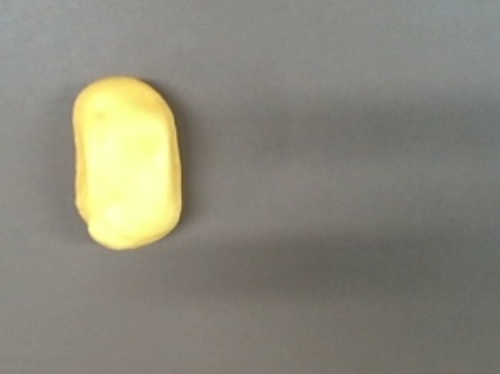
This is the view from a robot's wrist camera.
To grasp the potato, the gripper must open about 5.4cm.
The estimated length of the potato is 8.9cm.
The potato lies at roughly 33.1cm from the camera.
